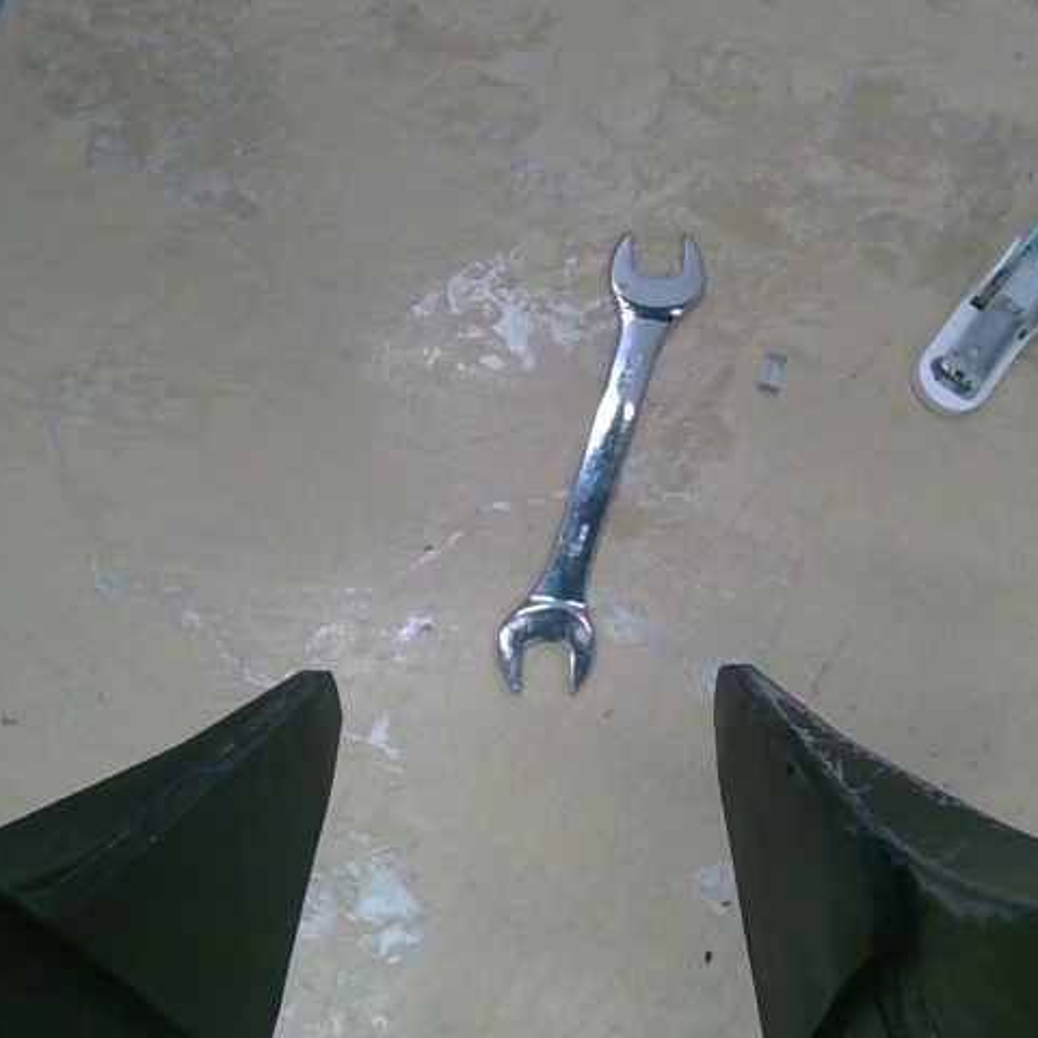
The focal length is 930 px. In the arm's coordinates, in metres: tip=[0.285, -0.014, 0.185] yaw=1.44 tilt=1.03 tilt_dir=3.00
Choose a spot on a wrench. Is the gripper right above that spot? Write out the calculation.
Wrench: at (654, 297)
Spot straight below the gripper: (536, 701)
Error right in the picture: about 0.040 m
Error up in the picture: about 0.145 m
Picture right, in the arm's axes = (cos(yaw), sin(yaw)) = (cos(1.44), sin(1.44)) = (0.130, 0.991)
Picture up, in the arm's axes = (-sin(yaw), cos(yaw)) = (-0.991, 0.130)
Move = error right * picture right + error up * picture up = 0.040 * (0.130, 0.991) + 0.145 * (-0.991, 0.130) = (-0.138, 0.058) m
Target = tip + move = (0.285, -0.014) + (-0.138, 0.058) = (0.147, 0.044) m
Length of the move = sqrt((-0.138)^2 + 0.058^2) = 0.150 m
Lined up (within 0.02 m)? 0.150 >= 0.02, so no
